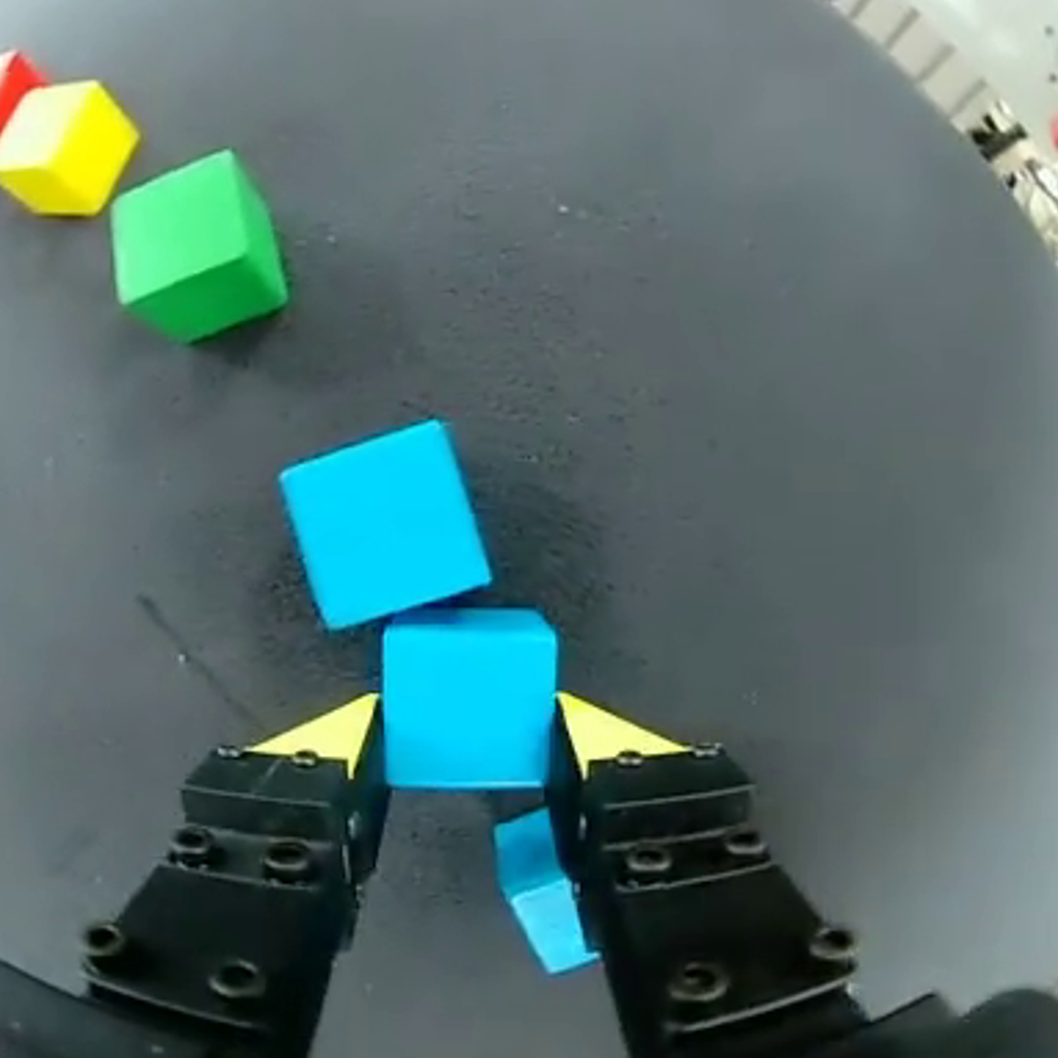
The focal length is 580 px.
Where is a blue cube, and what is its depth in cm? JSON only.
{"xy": [379, 512], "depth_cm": 10.2}
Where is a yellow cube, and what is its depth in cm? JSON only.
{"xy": [67, 139], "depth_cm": 10.9}
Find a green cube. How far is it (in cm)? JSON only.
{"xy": [197, 255], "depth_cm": 10.5}
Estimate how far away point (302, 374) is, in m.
0.133
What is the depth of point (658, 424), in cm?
13.3
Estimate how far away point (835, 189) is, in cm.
13.8
